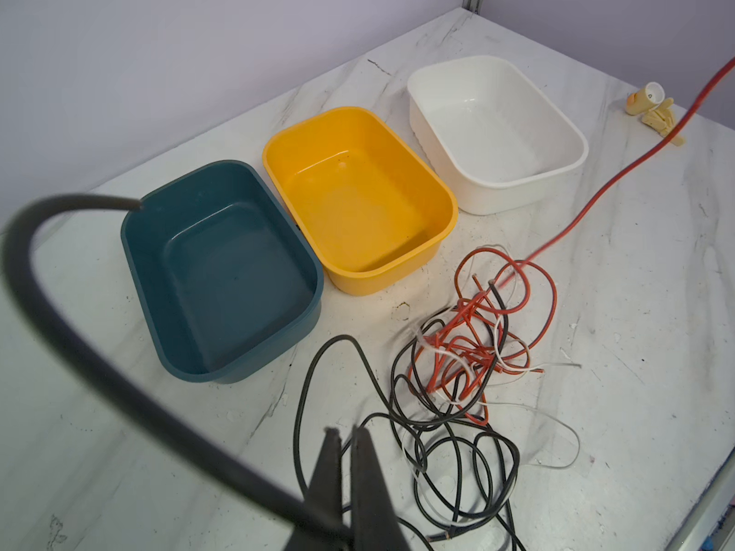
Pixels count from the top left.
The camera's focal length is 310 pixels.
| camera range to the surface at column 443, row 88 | 50 cm. |
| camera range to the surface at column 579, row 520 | 26 cm. |
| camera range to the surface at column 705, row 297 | 35 cm. |
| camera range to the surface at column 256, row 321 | 34 cm. |
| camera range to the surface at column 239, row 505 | 27 cm. |
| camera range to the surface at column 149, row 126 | 48 cm. |
